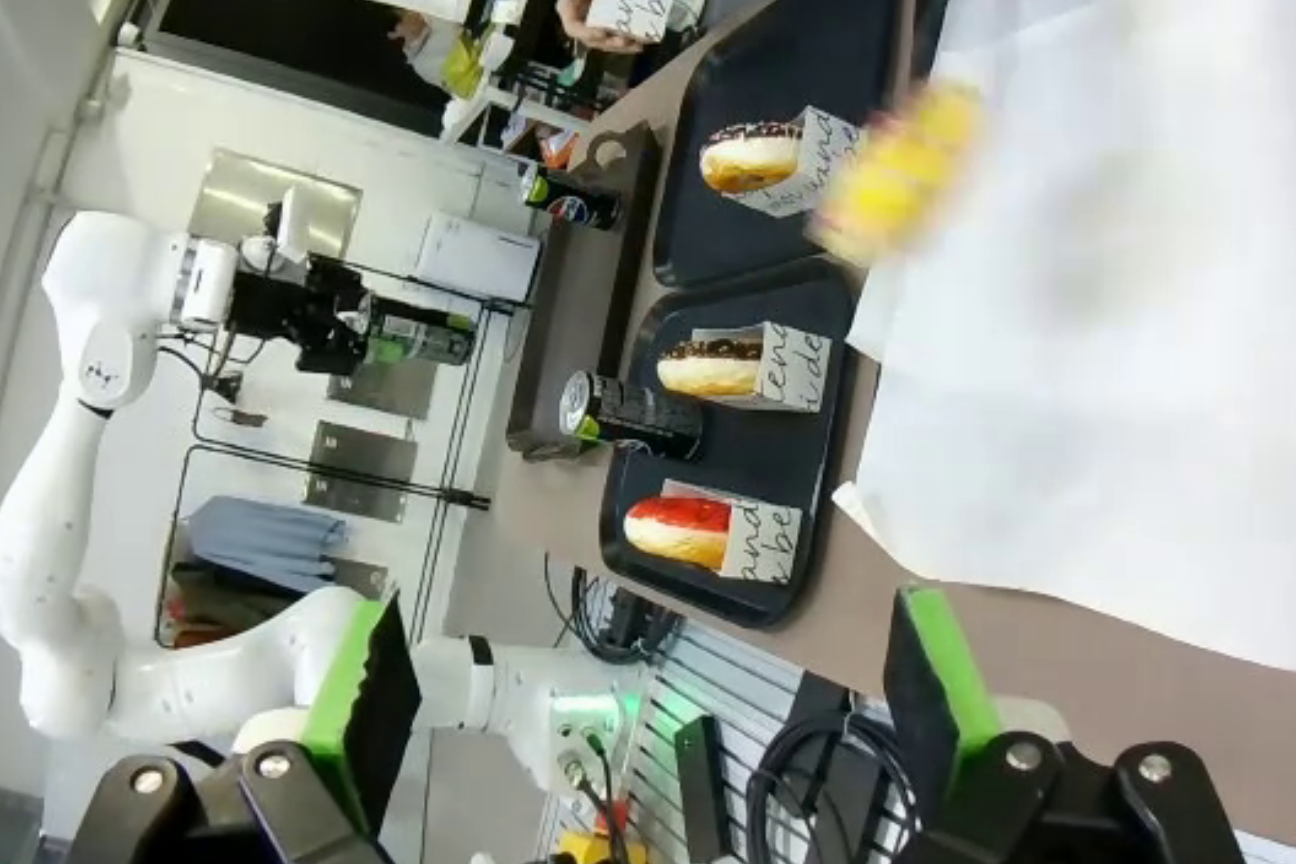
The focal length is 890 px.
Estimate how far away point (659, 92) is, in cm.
103.2
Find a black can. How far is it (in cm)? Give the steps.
Location: (607, 408)
Opposite edges: (561, 398), (700, 438)
Size in the image = √((700 - 561)² + (438 - 398)²) = 145 px
Physical size ≈ 12.0 cm
Depth = focal length · physical size / size in the image = 890 · 12.0 / 145 = 73.7 cm
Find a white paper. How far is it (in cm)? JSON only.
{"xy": [1135, 420], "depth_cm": 35.3}
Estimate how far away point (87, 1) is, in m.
3.319
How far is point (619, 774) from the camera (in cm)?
98.2
